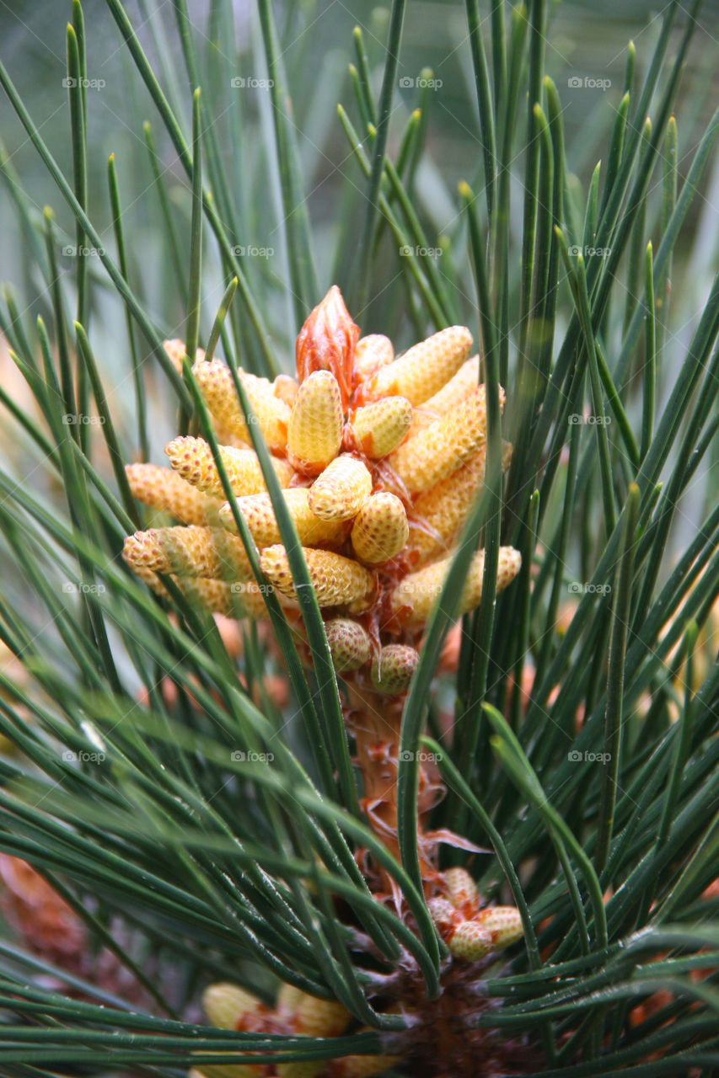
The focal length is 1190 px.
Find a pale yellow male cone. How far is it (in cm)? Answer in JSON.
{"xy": [433, 580], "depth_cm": 14.9}
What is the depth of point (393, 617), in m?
0.153
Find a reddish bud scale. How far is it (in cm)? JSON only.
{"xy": [328, 343], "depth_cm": 15.5}
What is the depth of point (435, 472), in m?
0.152
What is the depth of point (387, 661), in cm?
14.6
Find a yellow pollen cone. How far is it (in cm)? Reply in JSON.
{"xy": [188, 552], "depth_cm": 14.4}
